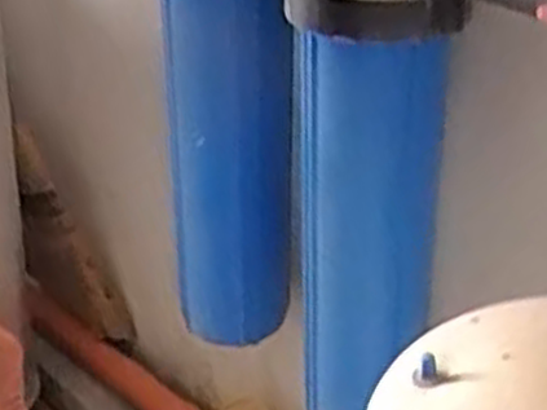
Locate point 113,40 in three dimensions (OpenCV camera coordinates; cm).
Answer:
(-29.6, -30.5, 185.1)

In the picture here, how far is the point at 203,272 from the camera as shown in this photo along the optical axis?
133.1 cm

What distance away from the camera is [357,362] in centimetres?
113.2

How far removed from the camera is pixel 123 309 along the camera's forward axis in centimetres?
197.3

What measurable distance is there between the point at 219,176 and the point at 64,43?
774 millimetres

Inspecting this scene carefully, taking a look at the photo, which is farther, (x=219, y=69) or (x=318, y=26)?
(x=219, y=69)

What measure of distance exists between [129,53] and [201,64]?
0.682 meters

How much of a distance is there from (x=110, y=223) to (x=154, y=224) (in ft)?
0.289

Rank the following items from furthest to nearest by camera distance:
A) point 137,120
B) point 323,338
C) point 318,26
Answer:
point 137,120 > point 323,338 > point 318,26

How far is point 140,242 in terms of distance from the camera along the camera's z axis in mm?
1952

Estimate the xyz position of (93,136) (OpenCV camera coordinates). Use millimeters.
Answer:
(-346, -133, 1943)

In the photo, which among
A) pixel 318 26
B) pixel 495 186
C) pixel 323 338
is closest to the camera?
pixel 318 26

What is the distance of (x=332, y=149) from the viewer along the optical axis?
1035 millimetres

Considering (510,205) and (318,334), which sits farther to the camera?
(318,334)

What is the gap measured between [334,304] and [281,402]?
50.3 centimetres

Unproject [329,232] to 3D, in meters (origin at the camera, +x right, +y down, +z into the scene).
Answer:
(0.064, 0.031, 1.131)

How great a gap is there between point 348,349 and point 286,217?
225mm

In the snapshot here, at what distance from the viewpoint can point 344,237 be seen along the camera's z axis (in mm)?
1116

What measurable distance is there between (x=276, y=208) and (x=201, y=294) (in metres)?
0.167

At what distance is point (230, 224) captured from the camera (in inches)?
50.31

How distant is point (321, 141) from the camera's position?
1033mm

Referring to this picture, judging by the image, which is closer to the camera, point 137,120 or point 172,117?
point 172,117

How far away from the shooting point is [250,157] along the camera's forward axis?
1235 millimetres
